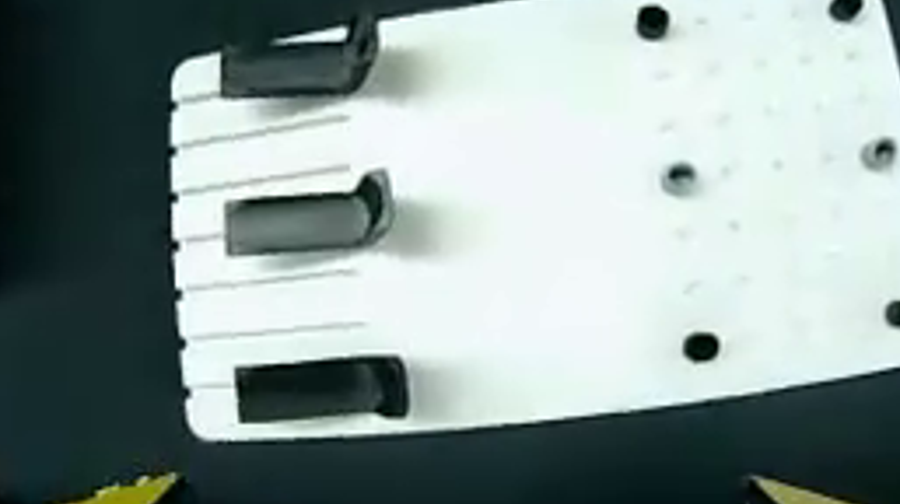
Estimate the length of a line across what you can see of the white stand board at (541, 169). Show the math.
True size: about 15.7 cm
Opposite edges: (520, 3), (572, 416)
Apparent size = sqrt((572 - 520)^2 + (416 - 3)^2) = 416 px
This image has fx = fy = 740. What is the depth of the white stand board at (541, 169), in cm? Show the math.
Depth = focal length * true size / apparent size = 740 * 15.7 / 416 = 27.9 cm
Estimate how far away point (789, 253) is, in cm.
25.1
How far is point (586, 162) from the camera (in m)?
0.267
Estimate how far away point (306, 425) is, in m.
0.272
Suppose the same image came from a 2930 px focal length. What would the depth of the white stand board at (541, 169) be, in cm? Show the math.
Depth = focal length * true size / apparent size = 2930 * 15.7 / 416 = 110.6 cm
